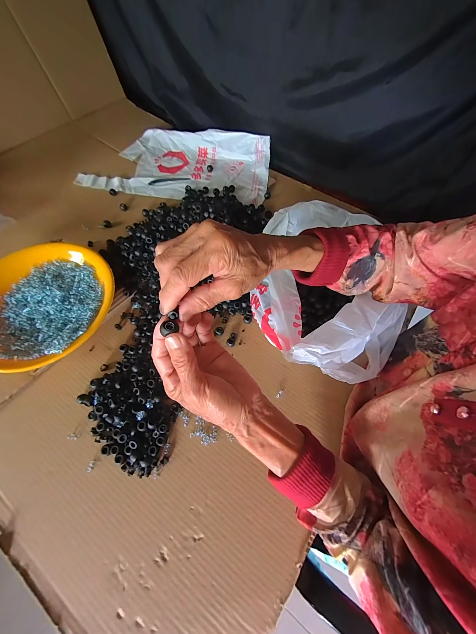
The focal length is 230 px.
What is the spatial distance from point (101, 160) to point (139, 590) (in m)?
0.860

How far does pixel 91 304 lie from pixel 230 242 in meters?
0.336

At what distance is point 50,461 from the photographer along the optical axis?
32.2cm

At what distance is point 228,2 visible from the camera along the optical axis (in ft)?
1.608

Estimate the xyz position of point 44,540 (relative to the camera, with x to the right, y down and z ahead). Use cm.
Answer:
(-24.3, 28.3, 28.1)

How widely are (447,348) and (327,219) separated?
25.9cm

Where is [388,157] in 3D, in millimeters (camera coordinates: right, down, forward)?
(311, -327, 495)

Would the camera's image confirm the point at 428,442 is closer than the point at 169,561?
Yes

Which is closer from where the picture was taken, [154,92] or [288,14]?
[288,14]

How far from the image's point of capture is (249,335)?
41.8 centimetres

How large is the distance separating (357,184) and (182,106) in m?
0.556

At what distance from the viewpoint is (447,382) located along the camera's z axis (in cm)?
21.0

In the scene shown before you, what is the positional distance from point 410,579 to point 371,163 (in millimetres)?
650

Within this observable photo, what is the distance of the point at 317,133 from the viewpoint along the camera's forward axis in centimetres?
53.6

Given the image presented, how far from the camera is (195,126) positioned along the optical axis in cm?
72.3

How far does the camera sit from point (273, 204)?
0.588 m

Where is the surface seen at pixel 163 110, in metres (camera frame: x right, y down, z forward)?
(-0.227, -0.631, 0.739)

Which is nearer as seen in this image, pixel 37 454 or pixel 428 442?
pixel 428 442

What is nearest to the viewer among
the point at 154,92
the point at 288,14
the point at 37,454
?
the point at 37,454

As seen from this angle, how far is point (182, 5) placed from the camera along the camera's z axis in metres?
0.527

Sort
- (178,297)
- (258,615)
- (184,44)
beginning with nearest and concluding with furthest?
(178,297), (258,615), (184,44)

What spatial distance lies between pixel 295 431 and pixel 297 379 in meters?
0.143

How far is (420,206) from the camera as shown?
0.494 metres
